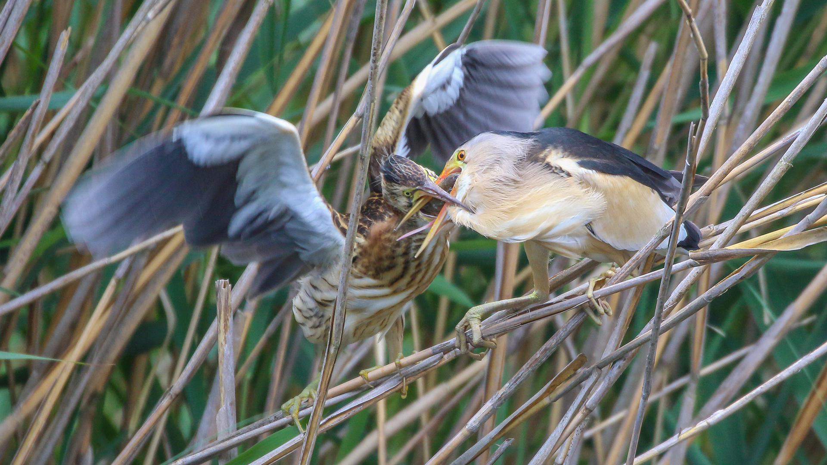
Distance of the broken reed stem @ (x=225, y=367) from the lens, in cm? 102.5 cm
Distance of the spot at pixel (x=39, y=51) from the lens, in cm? 132.6 cm
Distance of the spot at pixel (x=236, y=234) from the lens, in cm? 118.5 cm
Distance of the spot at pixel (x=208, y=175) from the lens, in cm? 113.8 cm
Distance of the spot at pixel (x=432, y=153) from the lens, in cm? 147.4 cm
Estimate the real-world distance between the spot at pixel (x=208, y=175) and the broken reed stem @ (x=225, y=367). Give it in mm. 231 mm
